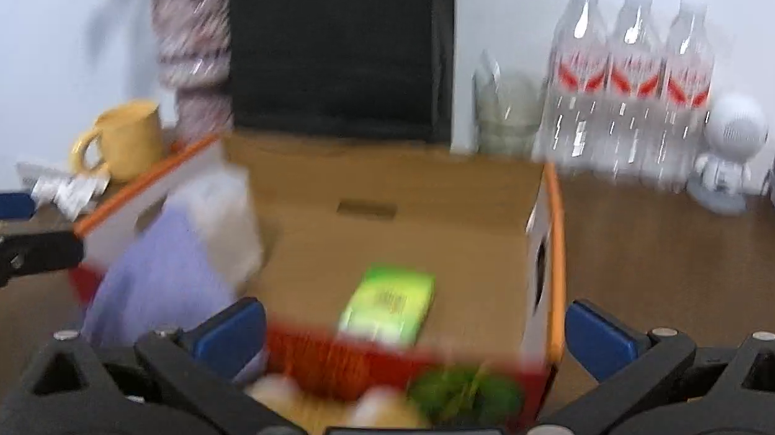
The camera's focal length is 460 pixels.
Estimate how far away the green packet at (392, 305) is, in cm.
30.7
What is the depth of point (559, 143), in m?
0.525
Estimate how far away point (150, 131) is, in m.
0.521
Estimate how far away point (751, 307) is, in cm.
31.3
